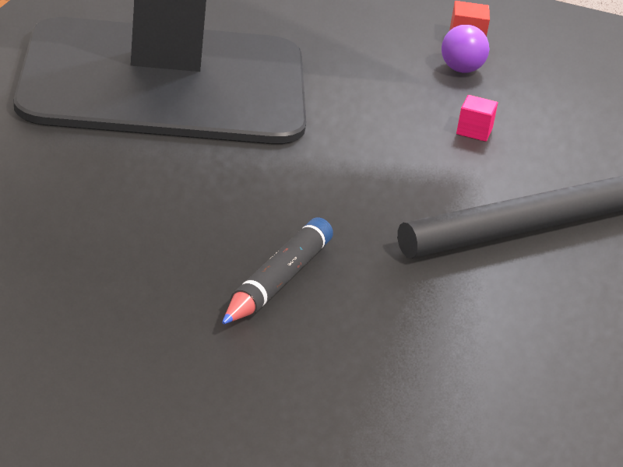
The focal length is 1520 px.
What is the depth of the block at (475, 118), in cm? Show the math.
Physical span ≈ 3.2 cm
Edge pixels: (471, 137), (481, 98)
Span in the image = √((481 − 471)² + (137 − 98)²) = 40 px
Depth = focal length × physical span / span in the image = 1520 × 3.2 / 40 = 121.6 cm
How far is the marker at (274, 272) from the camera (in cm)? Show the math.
Physical span ≈ 1.8 cm
Edge pixels: (265, 262), (285, 283)
Span in the image = √((285 − 265)² + (283 − 262)²) = 29 px
Depth = focal length × physical span / span in the image = 1520 × 1.8 / 29 = 94.3 cm
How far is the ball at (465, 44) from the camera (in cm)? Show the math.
Physical span ≈ 3.9 cm
Edge pixels: (465, 25), (465, 72)
Span in the image = 72 − 25 = 47 px
Depth = focal length × physical span / span in the image = 1520 × 3.9 / 47 = 126.1 cm
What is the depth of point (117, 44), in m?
1.223
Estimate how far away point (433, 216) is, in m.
1.029
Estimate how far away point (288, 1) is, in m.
1.355
